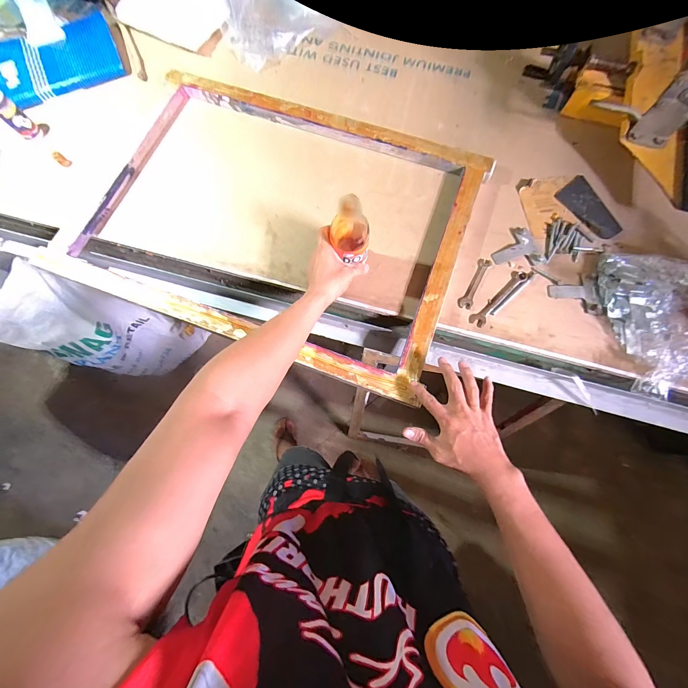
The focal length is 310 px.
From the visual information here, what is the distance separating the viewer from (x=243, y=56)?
718 mm

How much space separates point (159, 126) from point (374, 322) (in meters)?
0.634

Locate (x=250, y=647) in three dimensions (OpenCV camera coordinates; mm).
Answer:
(-61, 198, 200)

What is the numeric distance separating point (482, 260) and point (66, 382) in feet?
6.053

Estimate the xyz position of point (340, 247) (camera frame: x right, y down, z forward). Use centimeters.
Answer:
(-0.6, -16.2, 51.2)

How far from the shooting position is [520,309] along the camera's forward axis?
56.1 centimetres

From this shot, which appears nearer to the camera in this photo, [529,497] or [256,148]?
[529,497]

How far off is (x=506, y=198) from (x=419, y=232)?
0.197 meters

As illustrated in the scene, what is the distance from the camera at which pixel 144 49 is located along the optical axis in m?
0.725

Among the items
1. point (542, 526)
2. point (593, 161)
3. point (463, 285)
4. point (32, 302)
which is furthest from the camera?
point (32, 302)

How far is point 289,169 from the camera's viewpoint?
0.629 meters

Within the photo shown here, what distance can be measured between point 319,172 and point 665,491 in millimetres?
1810

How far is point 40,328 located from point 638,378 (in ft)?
4.325

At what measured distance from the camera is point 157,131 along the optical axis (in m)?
0.660

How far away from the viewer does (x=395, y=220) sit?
24.51 inches

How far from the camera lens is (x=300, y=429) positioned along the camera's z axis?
1.389 meters

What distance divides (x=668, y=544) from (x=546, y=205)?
1.643m

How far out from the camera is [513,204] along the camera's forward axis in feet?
2.045

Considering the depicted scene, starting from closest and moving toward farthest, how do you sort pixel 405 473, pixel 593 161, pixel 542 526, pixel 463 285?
1. pixel 542 526
2. pixel 463 285
3. pixel 593 161
4. pixel 405 473

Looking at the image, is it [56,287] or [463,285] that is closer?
[463,285]

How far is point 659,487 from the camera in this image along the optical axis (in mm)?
1284

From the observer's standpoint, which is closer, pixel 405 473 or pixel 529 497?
pixel 529 497

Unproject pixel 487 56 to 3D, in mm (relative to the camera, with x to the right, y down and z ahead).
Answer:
(330, -662, 702)
